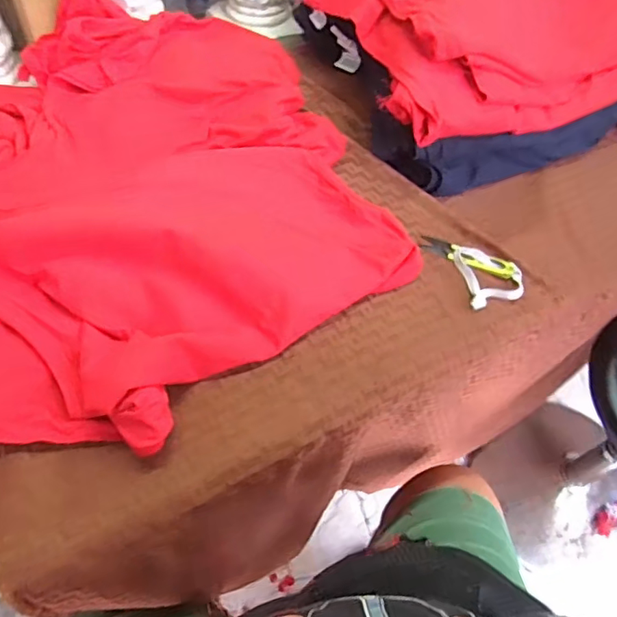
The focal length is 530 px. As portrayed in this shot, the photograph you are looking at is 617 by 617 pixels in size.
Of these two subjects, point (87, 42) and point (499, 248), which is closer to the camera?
point (499, 248)

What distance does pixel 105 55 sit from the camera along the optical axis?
0.69 meters

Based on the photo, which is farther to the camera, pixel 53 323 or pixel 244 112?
pixel 244 112

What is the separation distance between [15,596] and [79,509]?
0.07m

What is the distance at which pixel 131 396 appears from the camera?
39.6 centimetres

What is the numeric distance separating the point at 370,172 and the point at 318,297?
217 mm

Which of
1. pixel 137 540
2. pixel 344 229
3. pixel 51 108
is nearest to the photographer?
pixel 137 540

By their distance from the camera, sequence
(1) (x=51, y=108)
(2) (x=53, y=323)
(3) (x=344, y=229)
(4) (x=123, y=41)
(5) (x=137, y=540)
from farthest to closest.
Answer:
(4) (x=123, y=41), (1) (x=51, y=108), (3) (x=344, y=229), (2) (x=53, y=323), (5) (x=137, y=540)

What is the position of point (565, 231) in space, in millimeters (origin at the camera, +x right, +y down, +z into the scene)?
(303, -90, 618)

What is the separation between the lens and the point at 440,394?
1.769 feet

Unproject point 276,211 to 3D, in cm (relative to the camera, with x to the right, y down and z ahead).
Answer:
(-3.2, -9.6, 52.8)

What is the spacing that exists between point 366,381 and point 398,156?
0.29m

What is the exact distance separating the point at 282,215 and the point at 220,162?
87 mm

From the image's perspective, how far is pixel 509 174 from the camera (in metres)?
0.68

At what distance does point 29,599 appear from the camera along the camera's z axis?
380mm

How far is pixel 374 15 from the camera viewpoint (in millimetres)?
617

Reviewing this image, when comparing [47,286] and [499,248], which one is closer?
[47,286]

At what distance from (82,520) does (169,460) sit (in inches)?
2.86

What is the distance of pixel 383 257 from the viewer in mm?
525

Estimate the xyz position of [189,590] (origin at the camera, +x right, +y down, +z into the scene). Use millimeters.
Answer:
(-117, 278, 523)

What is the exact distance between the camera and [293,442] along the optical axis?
0.45 metres

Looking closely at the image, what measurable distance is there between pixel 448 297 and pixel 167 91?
0.42 m

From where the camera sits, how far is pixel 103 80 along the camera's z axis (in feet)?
2.21
